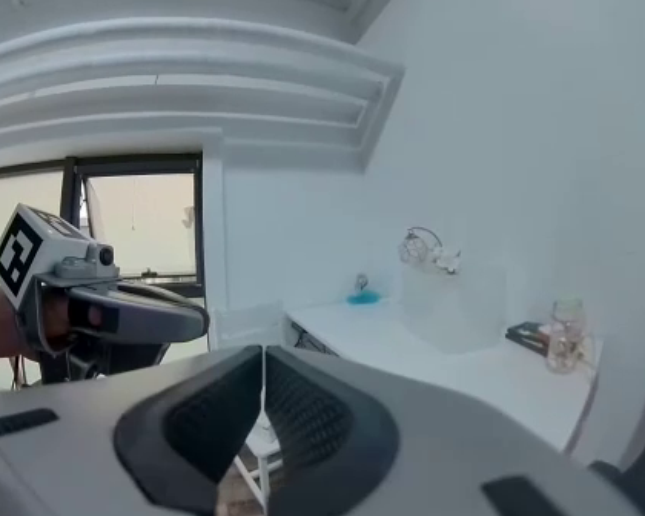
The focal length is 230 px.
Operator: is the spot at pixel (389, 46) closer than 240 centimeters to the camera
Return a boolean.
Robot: True
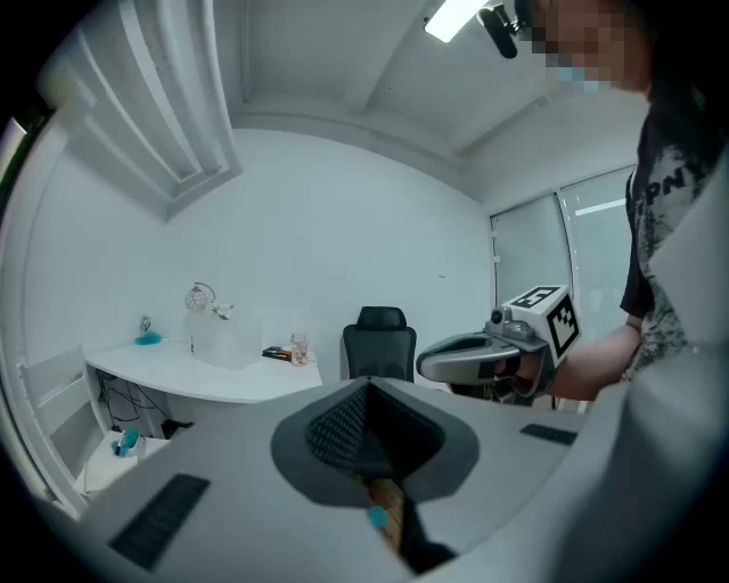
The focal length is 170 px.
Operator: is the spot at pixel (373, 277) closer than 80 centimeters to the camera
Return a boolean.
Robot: False
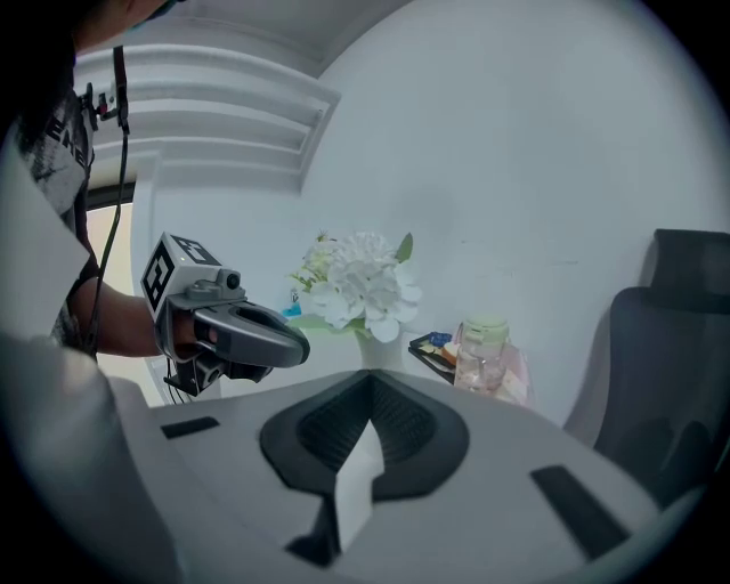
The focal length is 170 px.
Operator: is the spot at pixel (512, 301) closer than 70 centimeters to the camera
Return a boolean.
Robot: True
